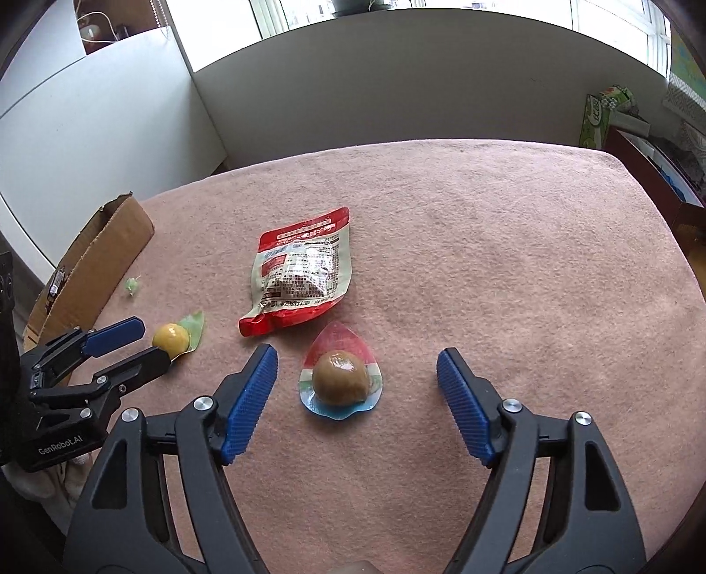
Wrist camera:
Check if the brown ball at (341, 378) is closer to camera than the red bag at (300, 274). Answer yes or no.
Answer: yes
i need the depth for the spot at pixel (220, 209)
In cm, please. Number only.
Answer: 26.6
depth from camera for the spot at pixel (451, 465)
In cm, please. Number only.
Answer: 9.1
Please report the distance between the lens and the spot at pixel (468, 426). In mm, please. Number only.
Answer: 74
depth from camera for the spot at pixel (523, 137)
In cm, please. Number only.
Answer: 58.3
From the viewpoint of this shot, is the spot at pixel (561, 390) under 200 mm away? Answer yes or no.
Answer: yes
